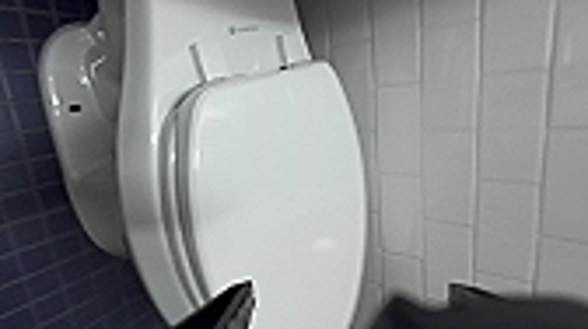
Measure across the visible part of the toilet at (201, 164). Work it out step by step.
Actual size: about 55.1 cm
Endpoints: (61, 164), (358, 164)
Size in the image = 358 - 61 = 297 px
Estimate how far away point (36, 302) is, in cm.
57.1
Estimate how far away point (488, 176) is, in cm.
47.7
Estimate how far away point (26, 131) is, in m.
0.556
